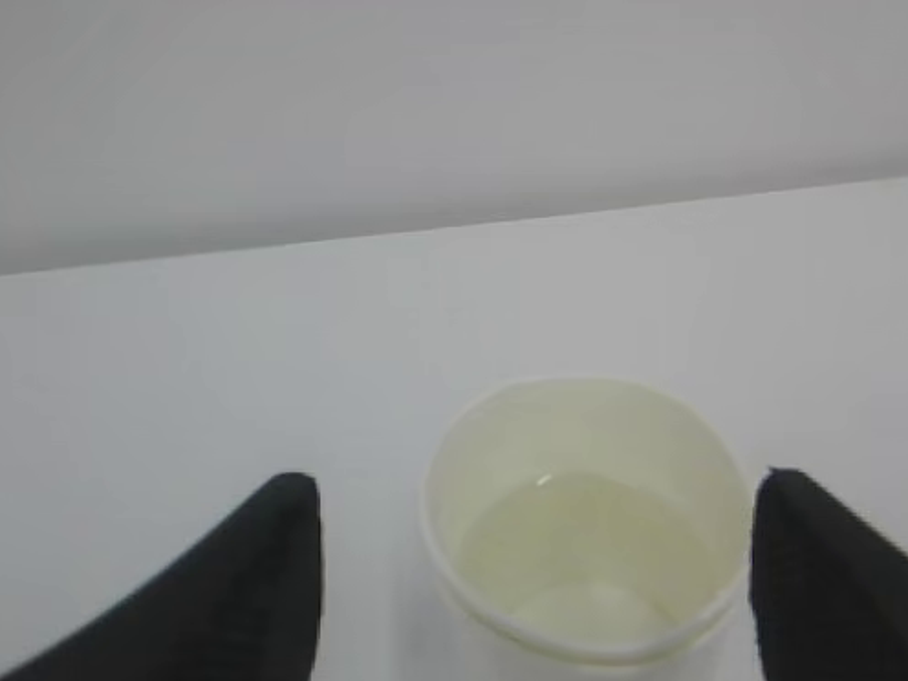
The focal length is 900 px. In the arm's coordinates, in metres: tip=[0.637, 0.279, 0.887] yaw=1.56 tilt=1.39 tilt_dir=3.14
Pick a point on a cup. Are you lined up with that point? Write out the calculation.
Cup: at (588, 575)
Going straight down, the gripper lands: below the picture
Error right in the picture: about 0.013 m
Error up in the picture: about 0.074 m
Picture right, in the arm's axes = (cos(yaw), sin(yaw)) = (cos(1.56), sin(1.56)) = (0.011, 1.000)
Picture up, in the arm's axes = (-sin(yaw), cos(yaw)) = (-1.000, 0.011)
Move = error right * picture right + error up * picture up = 0.013 * (0.011, 1.000) + 0.074 * (-1.000, 0.011) = (-0.074, 0.014) m
Target = tip + move = (0.637, 0.279) + (-0.074, 0.014) = (0.563, 0.293) m
Length of the move = sqrt((-0.074)^2 + 0.014^2) = 0.075 m
Lined up (within 0.02 m)? 0.075 >= 0.02, so no
